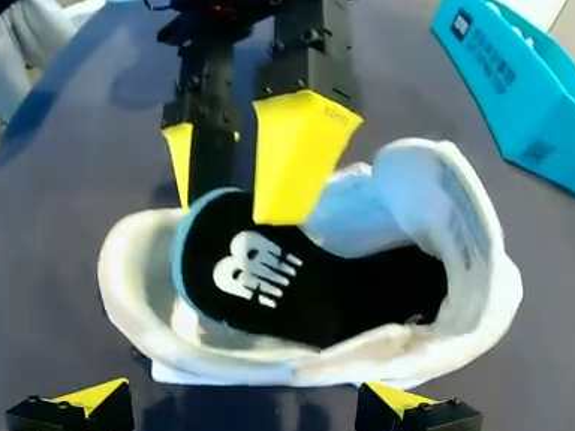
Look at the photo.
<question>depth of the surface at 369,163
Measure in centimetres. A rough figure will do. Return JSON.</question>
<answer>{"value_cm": 30}</answer>
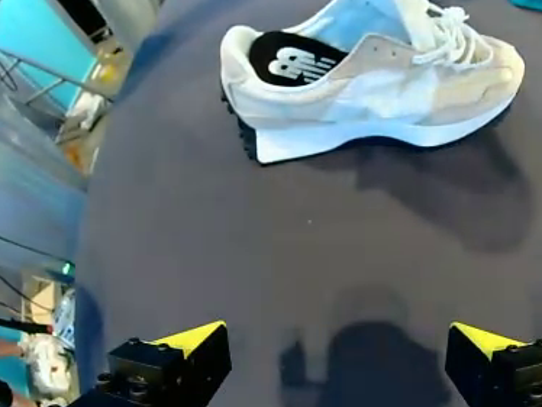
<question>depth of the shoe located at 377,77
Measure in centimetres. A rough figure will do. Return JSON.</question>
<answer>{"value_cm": 20}</answer>
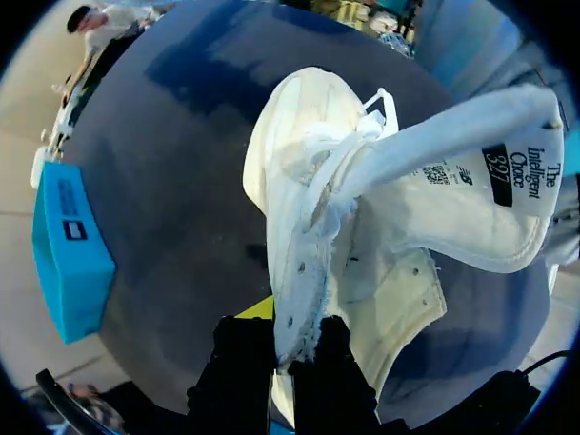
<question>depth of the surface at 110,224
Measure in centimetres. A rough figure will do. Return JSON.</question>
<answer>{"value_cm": 29}</answer>
